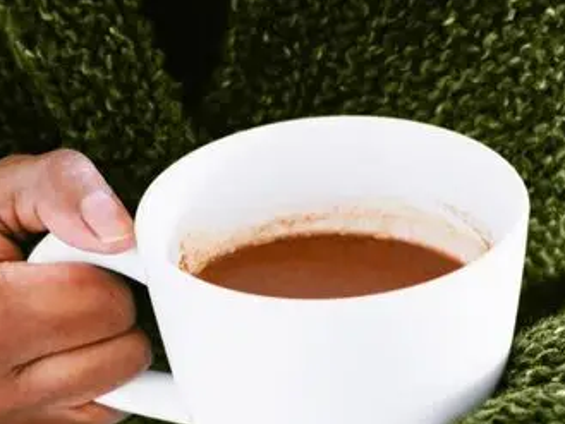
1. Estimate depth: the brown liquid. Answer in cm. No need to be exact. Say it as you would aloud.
Fifty centimetres
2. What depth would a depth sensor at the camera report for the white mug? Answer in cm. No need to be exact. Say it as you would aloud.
Forty-five centimetres
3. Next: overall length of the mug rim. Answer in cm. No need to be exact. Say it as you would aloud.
Ten centimetres
